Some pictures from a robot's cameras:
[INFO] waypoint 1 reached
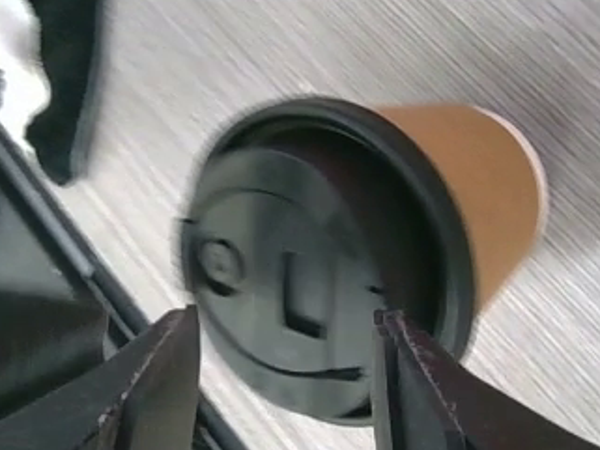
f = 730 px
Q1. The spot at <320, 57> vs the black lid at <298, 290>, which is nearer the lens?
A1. the black lid at <298, 290>

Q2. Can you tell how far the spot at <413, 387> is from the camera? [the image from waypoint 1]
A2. about 105 mm

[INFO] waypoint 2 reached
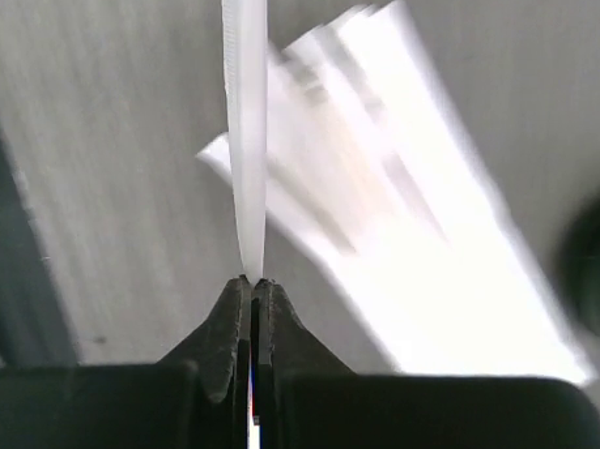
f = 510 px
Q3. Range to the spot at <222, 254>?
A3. about 232 mm

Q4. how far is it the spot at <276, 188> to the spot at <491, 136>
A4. about 101 mm

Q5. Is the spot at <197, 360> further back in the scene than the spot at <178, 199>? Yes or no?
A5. no

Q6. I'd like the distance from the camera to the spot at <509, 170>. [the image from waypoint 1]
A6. about 213 mm

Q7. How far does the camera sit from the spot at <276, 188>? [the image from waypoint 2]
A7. about 216 mm

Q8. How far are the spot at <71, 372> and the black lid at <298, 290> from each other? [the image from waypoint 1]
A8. about 58 mm

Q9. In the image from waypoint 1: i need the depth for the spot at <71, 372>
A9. about 175 mm

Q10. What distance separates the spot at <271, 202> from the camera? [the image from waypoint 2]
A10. about 217 mm

